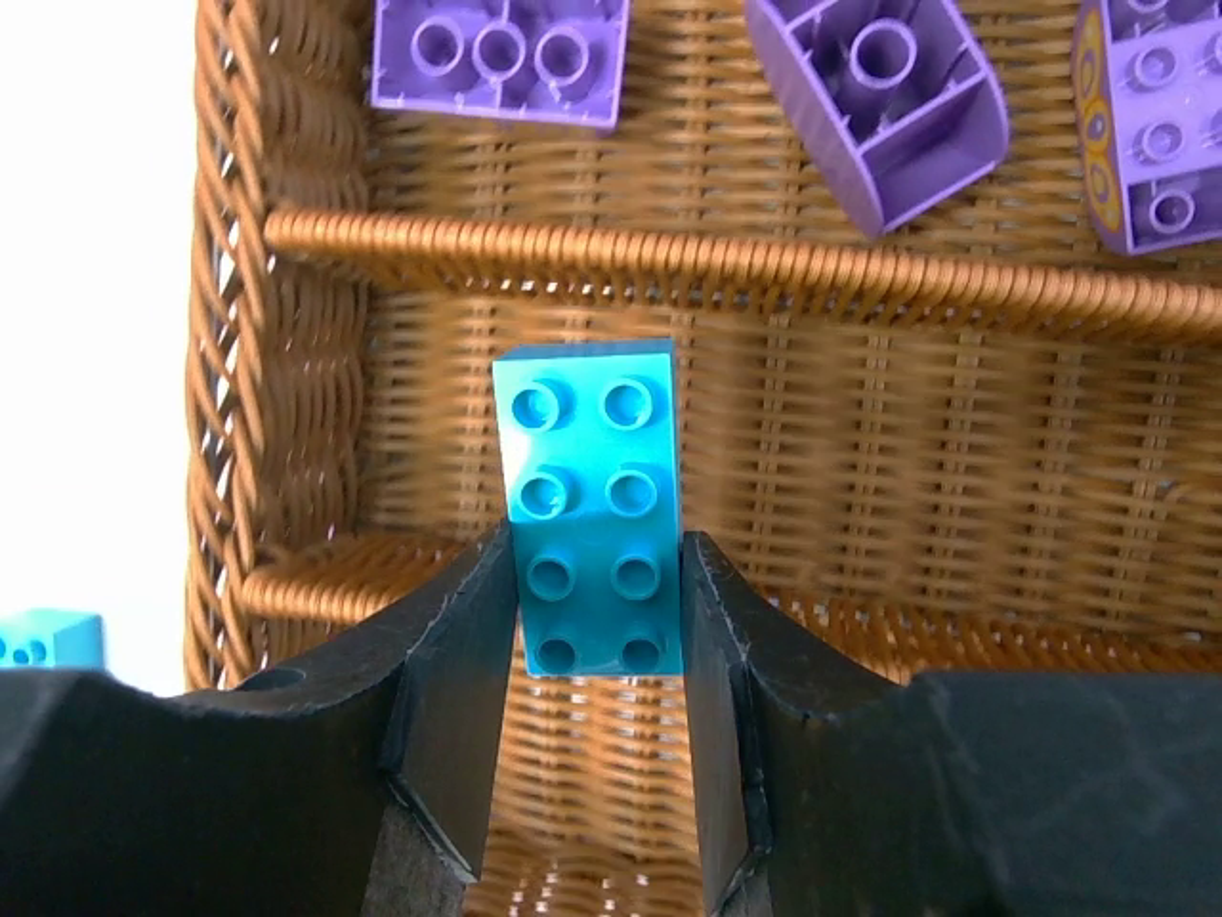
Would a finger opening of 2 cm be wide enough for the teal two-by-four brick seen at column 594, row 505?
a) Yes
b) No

b

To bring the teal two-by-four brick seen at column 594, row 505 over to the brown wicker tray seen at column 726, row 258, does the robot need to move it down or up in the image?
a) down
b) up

b

